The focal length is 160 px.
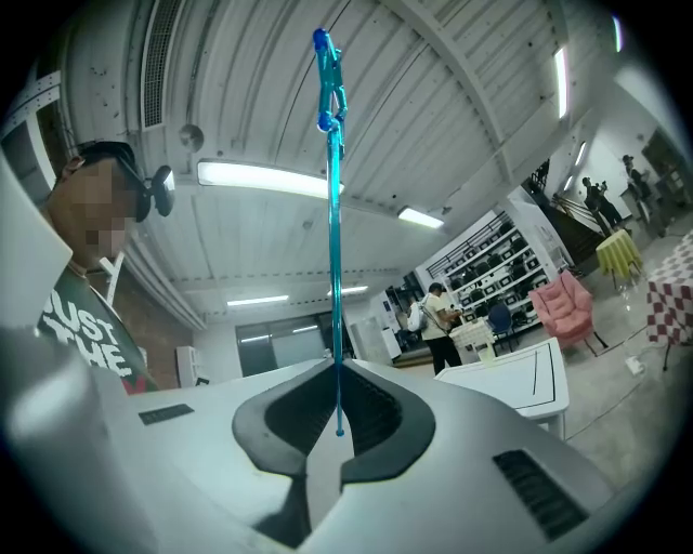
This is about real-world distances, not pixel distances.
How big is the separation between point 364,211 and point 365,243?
3.930 feet

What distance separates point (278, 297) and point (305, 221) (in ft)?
5.900

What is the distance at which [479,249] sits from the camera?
113.55 inches

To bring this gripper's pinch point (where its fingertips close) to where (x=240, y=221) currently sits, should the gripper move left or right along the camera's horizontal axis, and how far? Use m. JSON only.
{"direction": "left", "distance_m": 1.259}

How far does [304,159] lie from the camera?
139.4cm

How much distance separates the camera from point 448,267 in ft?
11.637

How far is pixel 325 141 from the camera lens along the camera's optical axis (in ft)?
4.232

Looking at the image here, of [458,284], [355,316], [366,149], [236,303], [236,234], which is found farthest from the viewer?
[355,316]

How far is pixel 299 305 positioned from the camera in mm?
5187

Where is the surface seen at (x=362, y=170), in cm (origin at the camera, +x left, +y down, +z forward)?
(-20.9, -125.2, 171.0)

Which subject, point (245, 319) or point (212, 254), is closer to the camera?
point (212, 254)

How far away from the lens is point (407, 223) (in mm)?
2589

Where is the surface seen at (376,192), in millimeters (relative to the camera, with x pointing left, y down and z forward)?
(-437, -1170, 2072)

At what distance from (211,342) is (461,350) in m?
6.365

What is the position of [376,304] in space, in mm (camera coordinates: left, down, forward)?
(-1247, 1056, 6283)

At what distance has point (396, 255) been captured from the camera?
4088mm

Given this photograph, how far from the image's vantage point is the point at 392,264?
177.48 inches

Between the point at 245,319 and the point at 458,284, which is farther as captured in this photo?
the point at 245,319

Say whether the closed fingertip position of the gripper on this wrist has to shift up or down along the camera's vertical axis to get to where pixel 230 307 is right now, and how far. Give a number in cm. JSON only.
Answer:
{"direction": "down", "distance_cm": 73.8}

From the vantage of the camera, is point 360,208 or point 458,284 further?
point 458,284

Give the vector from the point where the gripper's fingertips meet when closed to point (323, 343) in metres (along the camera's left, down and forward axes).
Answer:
(0.677, 2.096, 4.997)

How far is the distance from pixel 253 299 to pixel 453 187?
422.0cm

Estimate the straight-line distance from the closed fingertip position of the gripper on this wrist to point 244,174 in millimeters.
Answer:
1413

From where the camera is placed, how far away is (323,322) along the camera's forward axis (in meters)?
5.448

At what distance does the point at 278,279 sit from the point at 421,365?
419.9 cm

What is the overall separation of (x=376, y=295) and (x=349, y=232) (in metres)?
4.034

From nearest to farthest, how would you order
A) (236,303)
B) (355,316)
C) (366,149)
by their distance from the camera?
(366,149)
(236,303)
(355,316)
